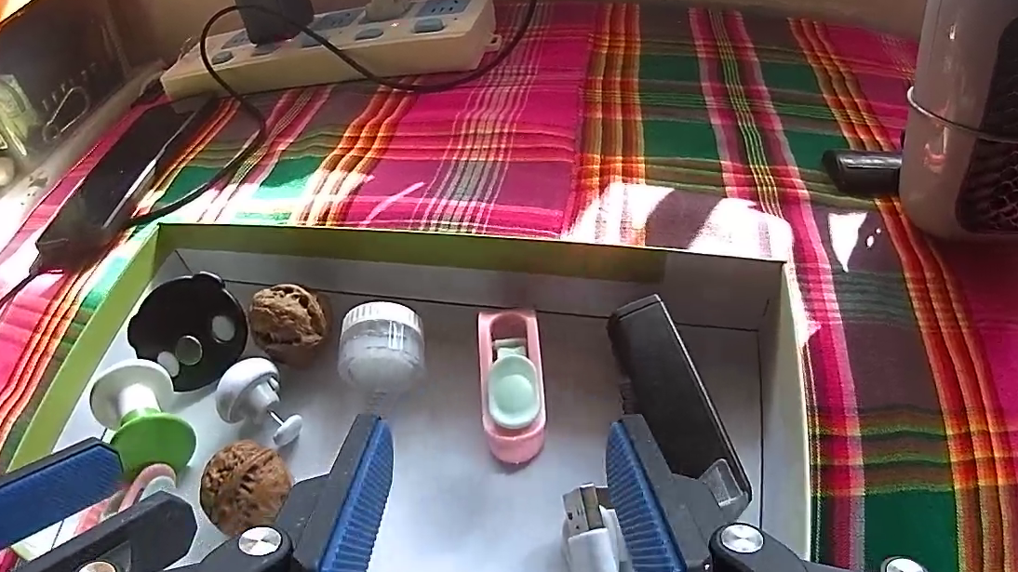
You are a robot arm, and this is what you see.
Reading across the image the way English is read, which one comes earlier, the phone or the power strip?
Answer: the phone
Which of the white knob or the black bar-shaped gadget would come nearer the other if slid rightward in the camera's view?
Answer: the white knob
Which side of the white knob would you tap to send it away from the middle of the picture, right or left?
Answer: right
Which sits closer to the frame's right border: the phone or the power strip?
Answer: the power strip
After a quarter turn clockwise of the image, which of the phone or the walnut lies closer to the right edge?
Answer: the phone
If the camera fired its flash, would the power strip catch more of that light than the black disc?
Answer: no
